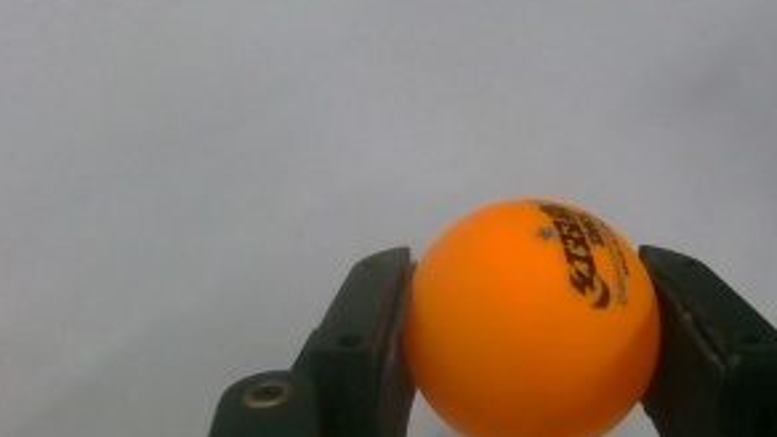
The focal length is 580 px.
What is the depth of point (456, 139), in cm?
21.7
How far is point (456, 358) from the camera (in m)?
0.070
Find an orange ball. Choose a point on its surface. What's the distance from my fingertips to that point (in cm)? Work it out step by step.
Where the fingertips would meet: at (517, 296), depth ≈ 11.4 cm
Orange ball: at (533, 318), depth ≈ 6.6 cm
Ahead = object depth - fingertip depth = 6.6 - 11.4 = -4.8 cm
Right of the fingertips ≈ -0.2 cm
Down from the fingertips ≈ -0.1 cm
Distance = sqrt(ahead^2 + right^2 + down^2) = sqrt((-4.8)^2 + (-0.2)^2 + (-0.1)^2) = 4.8 cm
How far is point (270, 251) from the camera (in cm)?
17.4
